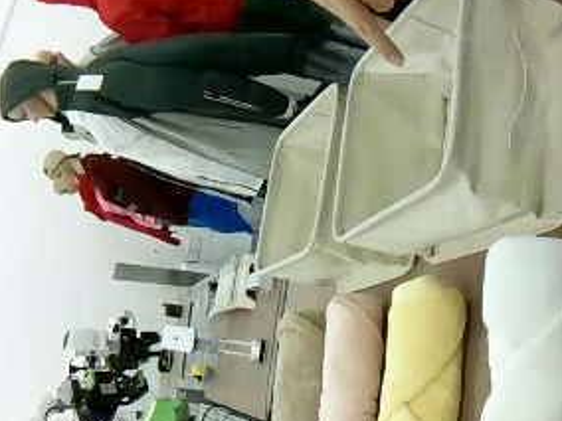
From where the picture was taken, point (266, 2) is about 246 cm away.
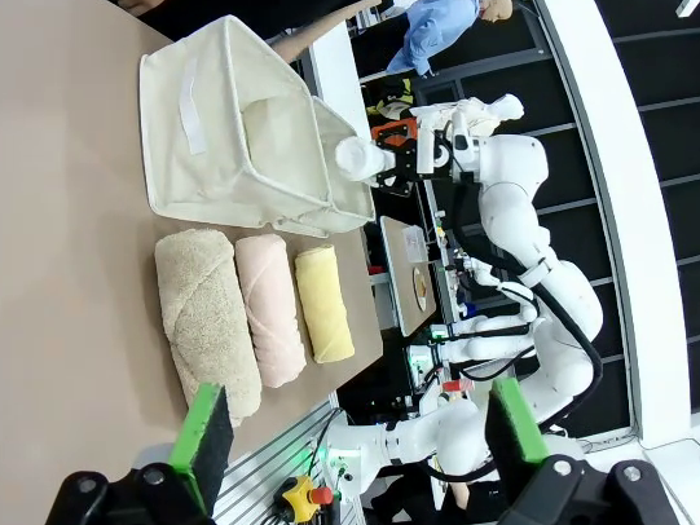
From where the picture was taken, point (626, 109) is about 354 cm away.
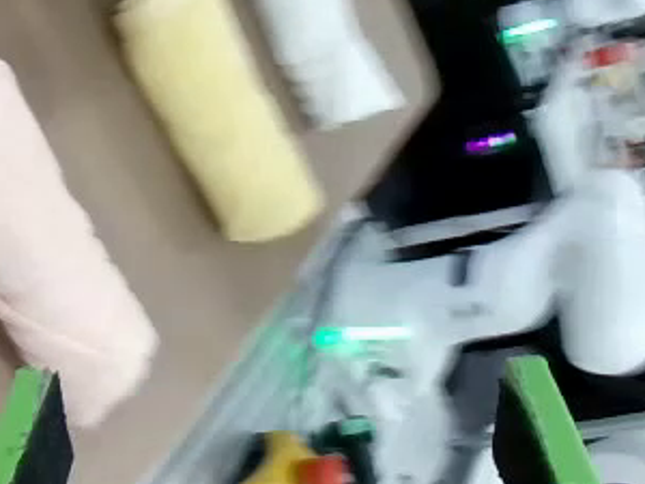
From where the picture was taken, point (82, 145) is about 49 cm away.
